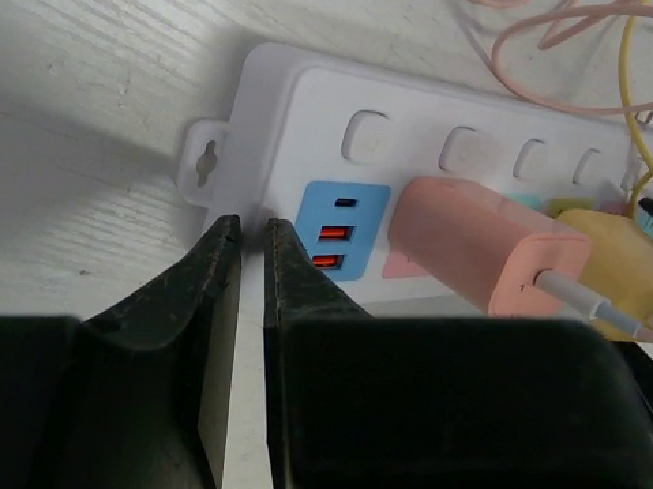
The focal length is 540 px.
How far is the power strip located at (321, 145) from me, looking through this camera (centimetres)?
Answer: 15.0 centimetres
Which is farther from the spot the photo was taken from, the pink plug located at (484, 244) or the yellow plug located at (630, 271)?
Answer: the yellow plug
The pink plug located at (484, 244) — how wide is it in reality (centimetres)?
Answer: 4.5 centimetres
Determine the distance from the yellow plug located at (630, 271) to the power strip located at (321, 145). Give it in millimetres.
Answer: 124 millimetres
